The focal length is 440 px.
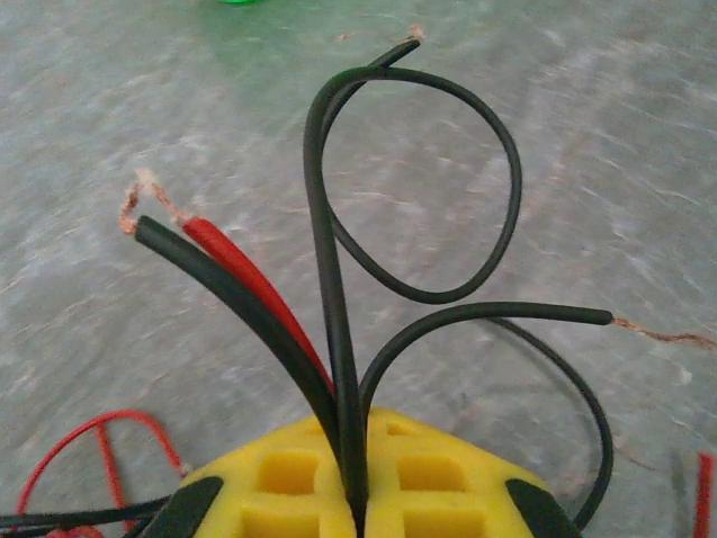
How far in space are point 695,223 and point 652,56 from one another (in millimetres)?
77

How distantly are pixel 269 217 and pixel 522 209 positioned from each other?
115mm

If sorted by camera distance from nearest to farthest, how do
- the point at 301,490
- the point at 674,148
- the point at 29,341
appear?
1. the point at 301,490
2. the point at 674,148
3. the point at 29,341

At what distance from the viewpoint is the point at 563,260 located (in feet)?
0.534

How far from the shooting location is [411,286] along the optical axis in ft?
0.581

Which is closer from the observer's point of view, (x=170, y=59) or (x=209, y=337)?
(x=209, y=337)

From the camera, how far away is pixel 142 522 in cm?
17.7

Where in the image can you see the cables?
[337, 280]

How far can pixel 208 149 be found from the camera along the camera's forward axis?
0.242 m

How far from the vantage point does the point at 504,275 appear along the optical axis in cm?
16.8

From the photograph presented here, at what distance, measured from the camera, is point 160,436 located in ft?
0.618

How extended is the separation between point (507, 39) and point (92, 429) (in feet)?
0.870

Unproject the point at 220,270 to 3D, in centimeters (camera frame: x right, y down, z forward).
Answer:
(-1.8, 0.0, 5.7)

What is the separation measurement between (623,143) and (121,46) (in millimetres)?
321

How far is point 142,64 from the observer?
29.0 cm

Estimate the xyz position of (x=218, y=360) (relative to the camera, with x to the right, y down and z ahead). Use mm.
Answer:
(-61, 40, 194)

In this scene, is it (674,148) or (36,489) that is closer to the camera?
(674,148)

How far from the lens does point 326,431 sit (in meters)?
0.065
